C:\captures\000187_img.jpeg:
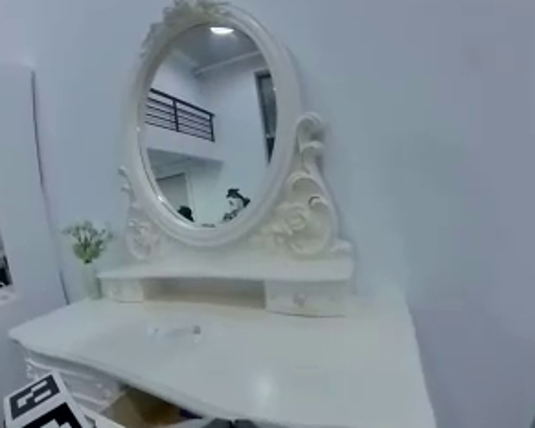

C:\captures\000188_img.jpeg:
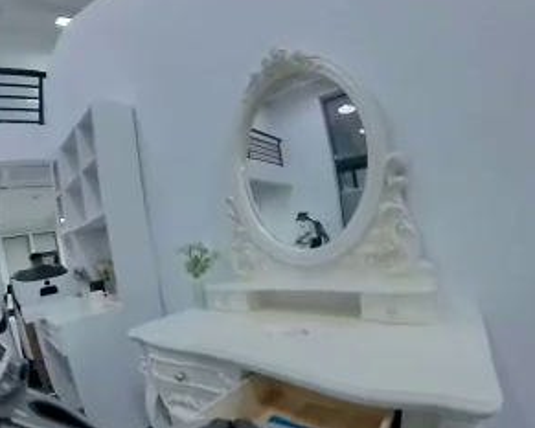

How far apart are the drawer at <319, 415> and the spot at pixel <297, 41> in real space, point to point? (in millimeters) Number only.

1180

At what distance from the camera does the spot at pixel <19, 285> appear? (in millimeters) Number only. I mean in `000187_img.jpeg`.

991

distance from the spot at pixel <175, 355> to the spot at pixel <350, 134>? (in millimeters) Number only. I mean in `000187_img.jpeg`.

618

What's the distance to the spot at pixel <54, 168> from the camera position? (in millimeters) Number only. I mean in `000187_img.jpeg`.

1141

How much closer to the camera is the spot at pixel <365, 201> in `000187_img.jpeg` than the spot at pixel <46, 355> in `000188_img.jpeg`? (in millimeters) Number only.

751

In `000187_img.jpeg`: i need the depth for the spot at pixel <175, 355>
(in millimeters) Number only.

423

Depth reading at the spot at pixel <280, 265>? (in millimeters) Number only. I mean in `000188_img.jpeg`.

985

